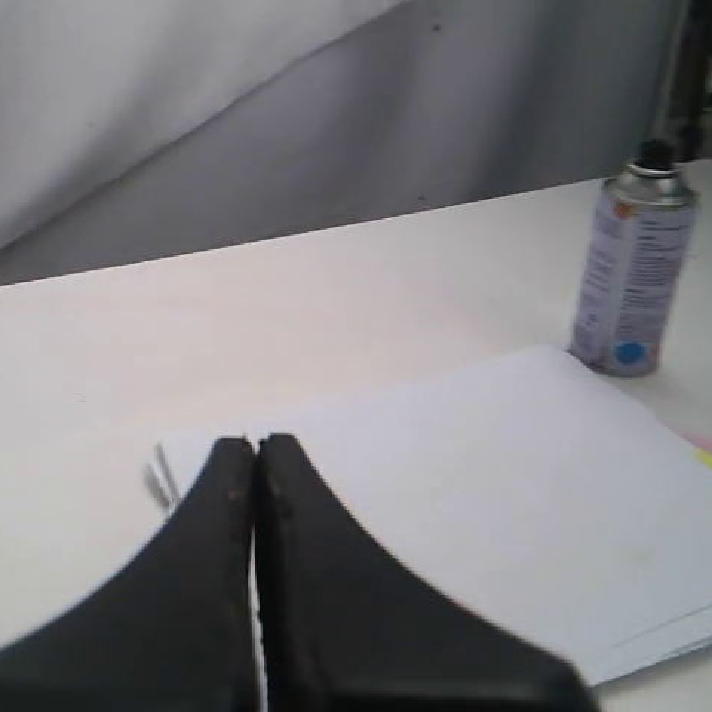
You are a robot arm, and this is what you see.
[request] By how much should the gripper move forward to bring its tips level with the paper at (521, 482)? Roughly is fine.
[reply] 27 cm ahead.
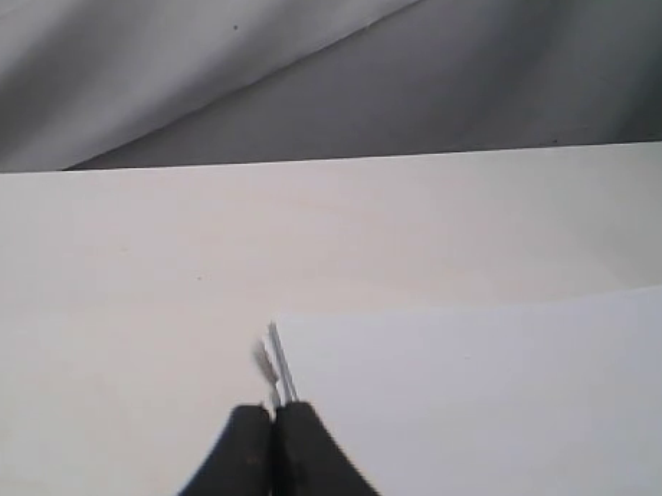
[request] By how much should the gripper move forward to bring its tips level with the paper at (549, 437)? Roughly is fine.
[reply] 23 cm ahead.
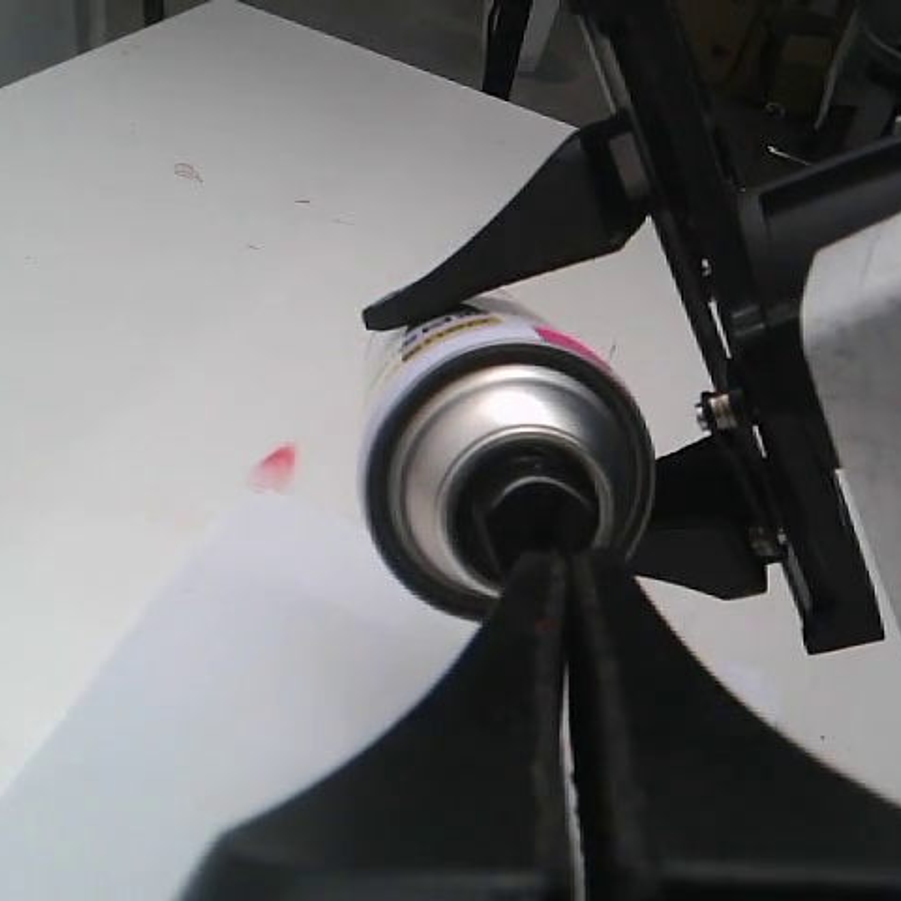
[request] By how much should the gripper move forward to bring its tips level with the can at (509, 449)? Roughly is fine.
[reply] 5 cm ahead.
